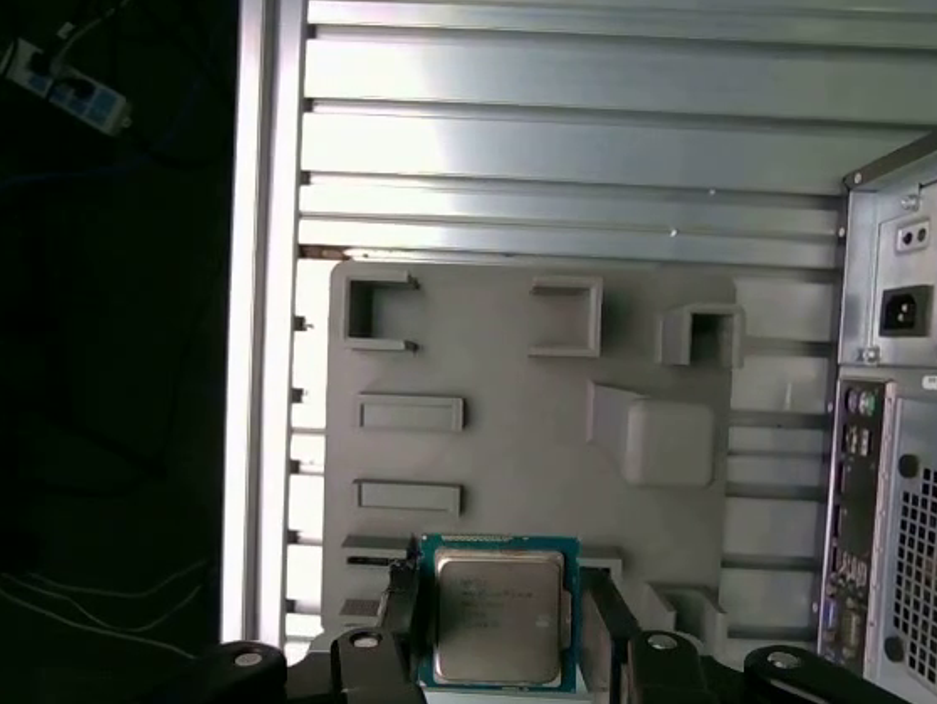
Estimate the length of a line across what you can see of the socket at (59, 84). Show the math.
True size: about 25.2 cm
Opposite edges: (5, 54), (126, 122)
Size in pixels = sqrt((126 - 5)^2 + (122 - 54)^2) = 139 px
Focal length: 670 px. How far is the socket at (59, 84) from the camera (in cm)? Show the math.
Distance = focal length * true size / size in pixels = 670 * 25.2 / 139 = 121.5 cm
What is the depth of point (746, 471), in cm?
36.3
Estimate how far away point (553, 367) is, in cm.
35.7
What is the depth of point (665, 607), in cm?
33.2
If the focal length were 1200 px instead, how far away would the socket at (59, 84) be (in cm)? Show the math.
Distance = focal length * true size / size in pixels = 1200 * 25.2 / 139 = 217.6 cm
